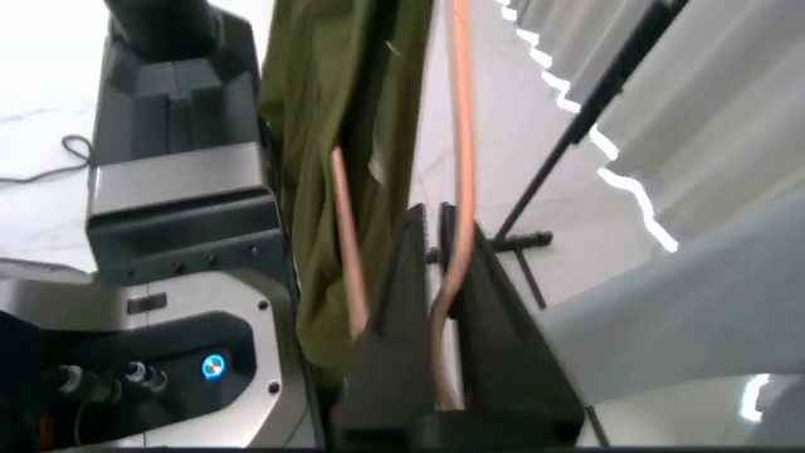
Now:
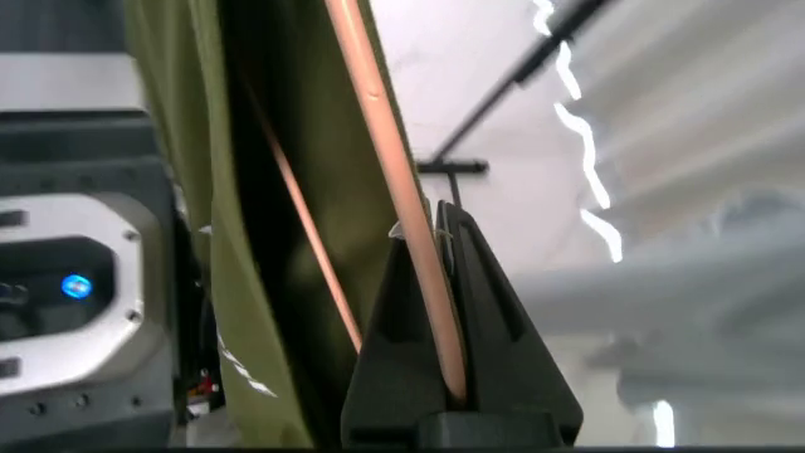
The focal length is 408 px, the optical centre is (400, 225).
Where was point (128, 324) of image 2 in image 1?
[271, 396]
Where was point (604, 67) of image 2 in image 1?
[638, 124]
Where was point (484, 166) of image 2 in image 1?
[548, 237]
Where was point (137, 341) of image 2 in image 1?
[285, 412]
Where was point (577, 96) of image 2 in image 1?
[618, 156]
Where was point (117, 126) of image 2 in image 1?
[242, 205]
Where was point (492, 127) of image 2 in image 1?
[542, 199]
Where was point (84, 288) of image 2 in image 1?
[219, 367]
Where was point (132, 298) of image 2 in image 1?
[272, 369]
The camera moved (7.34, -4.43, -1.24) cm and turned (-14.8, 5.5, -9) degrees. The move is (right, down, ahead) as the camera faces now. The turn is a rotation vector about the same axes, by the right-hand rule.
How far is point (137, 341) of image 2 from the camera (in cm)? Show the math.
In image 1: (285, 412)
Lens distortion: small
Corrected for the turn = (285, 412) rotated by (14.8, -5.5, 9) degrees = (233, 278)
Parallax in x = 233 - 137 = 96 px
Pixels from centre = 233 - 400 = -167 px
Depth = (focal length * move right - pixels from centre * move ahead) / parallax = (408 * 7.34 - (-167) * (-1.24)) / 96 = (2994.72 - 207.08) / 96 = 2787.64 / 96 = 29.0 cm
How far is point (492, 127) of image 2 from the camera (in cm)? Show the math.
In image 1: (542, 199)
Lens distortion: small
Corrected for the turn = (542, 199) rotated by (14.8, -5.5, 9) degrees = (515, 112)
Parallax in x = 515 - 492 = 23 px
Pixels from centre = 515 - 400 = 115 px
Depth = (focal length * move right - pixels from centre * move ahead) / parallax = (408 * 7.34 - 115 * (-1.24)) / 23 = (2994.72 - (-142.6)) / 23 = 3137.32 / 23 = 136.4 cm
